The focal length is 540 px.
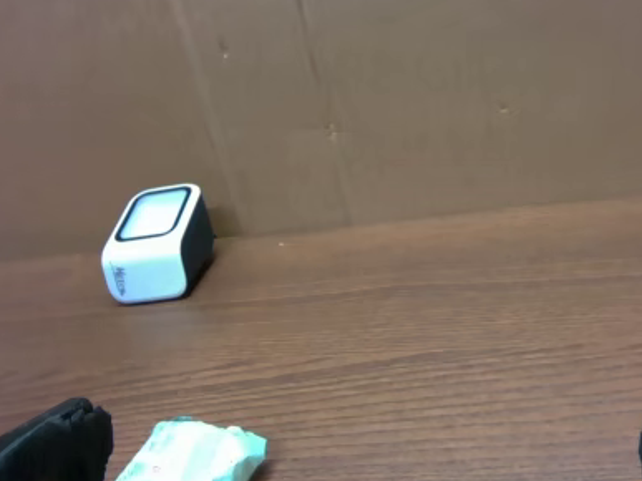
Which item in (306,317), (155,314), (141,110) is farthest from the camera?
(141,110)

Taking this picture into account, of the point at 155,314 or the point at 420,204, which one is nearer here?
the point at 155,314

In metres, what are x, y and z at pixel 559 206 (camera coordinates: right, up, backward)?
(0.269, 0.038, -0.577)

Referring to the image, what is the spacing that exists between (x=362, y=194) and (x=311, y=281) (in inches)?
5.68

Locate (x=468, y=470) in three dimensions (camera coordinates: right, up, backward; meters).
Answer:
(0.085, -0.132, -0.302)

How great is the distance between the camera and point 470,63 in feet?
1.79

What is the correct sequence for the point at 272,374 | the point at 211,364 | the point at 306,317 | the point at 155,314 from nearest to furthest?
the point at 272,374 → the point at 211,364 → the point at 306,317 → the point at 155,314

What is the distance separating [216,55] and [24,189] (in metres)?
0.37

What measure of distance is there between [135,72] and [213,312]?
0.31 meters

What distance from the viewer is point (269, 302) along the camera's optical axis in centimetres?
53.8

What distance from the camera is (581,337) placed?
0.38 m

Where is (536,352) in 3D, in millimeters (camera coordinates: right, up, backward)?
(156, -81, -375)

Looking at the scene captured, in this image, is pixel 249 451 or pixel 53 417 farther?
pixel 249 451

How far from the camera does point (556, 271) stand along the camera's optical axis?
0.46m

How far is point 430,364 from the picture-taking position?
1.293 feet

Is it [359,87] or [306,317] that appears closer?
[306,317]

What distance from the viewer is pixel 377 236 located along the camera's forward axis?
616 mm

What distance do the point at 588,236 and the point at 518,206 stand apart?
11.0 cm

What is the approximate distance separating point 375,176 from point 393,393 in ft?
1.04

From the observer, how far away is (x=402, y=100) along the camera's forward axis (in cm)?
58.4

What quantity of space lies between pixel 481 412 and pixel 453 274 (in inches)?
7.13

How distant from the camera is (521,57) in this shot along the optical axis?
1.738ft

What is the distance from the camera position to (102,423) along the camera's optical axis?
0.334 ft
